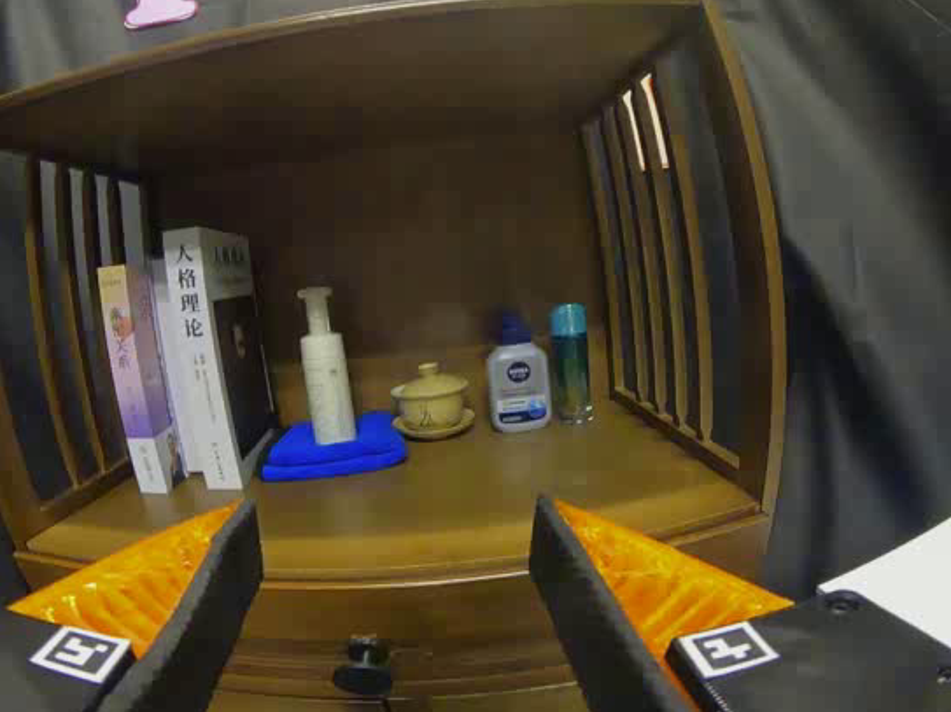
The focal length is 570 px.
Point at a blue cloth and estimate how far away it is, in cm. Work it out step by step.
Location: (300, 459)
Endpoints: (266, 457), (401, 436)
Size in pixels = √((401 - 266)² + (457 - 436)²) = 137 px
True size ≈ 13.1 cm
Distance = focal length × true size / size in pixels = 570 × 13.1 / 137 = 54.5 cm
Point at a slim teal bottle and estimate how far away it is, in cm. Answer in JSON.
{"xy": [573, 371], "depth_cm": 58.2}
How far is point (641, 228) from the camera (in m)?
0.515
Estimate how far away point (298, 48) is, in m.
0.359
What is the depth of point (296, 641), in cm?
31.3
